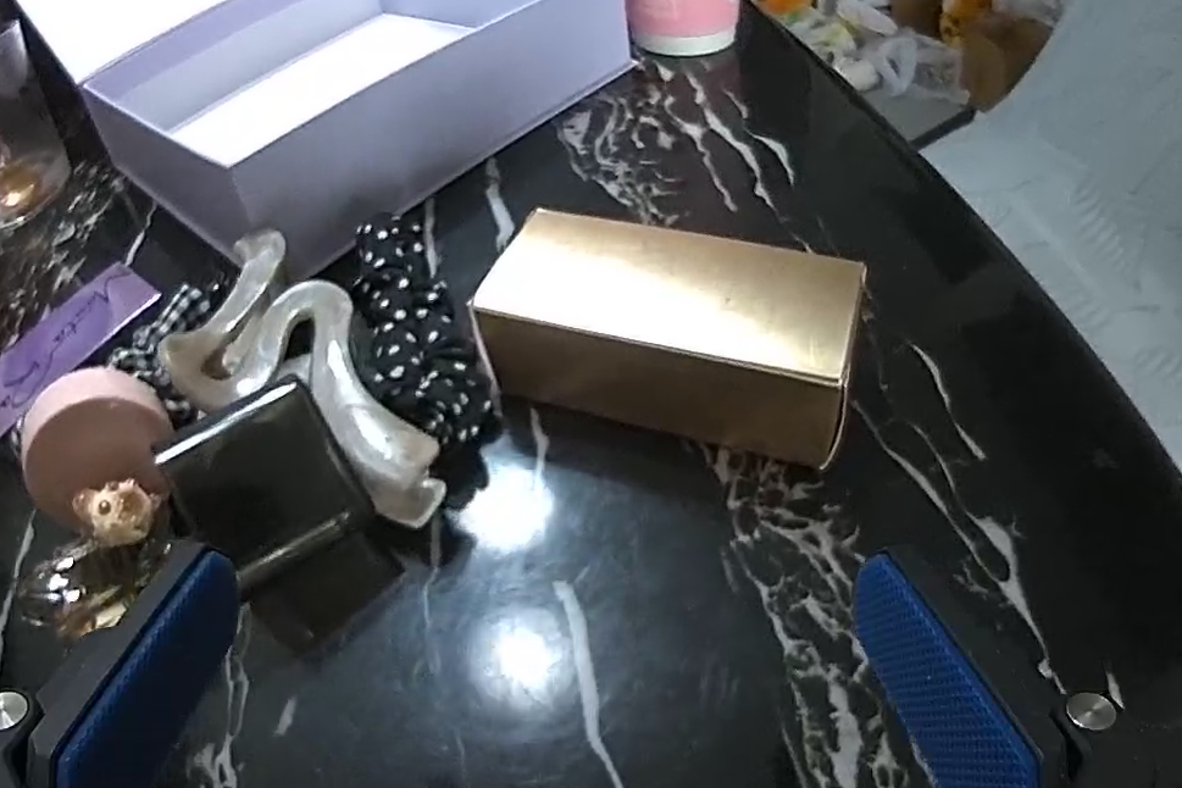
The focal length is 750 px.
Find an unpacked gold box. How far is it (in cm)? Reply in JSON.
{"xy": [687, 333], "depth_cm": 17.9}
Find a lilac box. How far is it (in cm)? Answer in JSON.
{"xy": [294, 75], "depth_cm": 42.8}
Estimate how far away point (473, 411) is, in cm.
20.6
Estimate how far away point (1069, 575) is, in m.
0.15
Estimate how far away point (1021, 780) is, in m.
0.06
